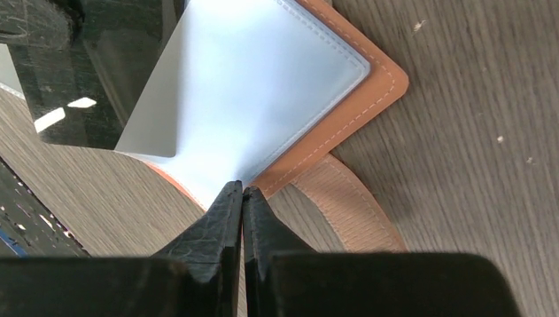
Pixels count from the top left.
[request] depth from camera for point [476, 37]
No need to be exact. Write numbers in words.
[reply] one hundred six millimetres
[request] Which has the lower depth value, point [552, 158] or point [447, 220]?
[reply] point [552, 158]
[request] Depth estimate for point [306, 73], please. No need to be exact. Write numbers in words.
[reply] one hundred fourteen millimetres
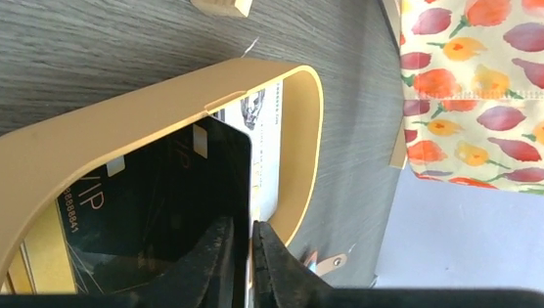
[request] depth from camera for point [491, 218]
No need to be exact. Write numbers in words.
[reply] eight hundred nineteen millimetres
[request] Which has the lower depth value, point [6, 223] or point [88, 82]?
[reply] point [6, 223]
[request] Depth estimate for point [451, 65], please. No need to be exact. Write numbers in words.
[reply] three hundred thirty-three millimetres
